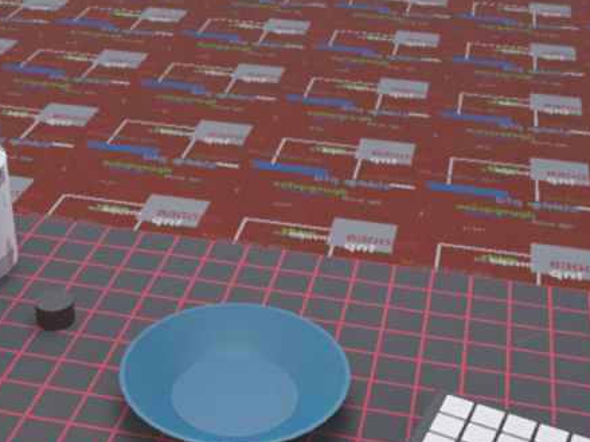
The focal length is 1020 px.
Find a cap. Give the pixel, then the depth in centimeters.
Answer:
(54,309), 68.3 centimeters

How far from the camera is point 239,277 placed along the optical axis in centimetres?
75.8

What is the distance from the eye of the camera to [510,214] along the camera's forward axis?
2129mm

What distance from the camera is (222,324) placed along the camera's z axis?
26.70 inches

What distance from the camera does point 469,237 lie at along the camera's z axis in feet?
6.695

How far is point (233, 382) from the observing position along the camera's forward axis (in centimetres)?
64.5

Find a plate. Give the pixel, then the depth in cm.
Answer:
(234, 375), 65.1 cm

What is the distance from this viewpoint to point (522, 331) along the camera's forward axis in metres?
0.713
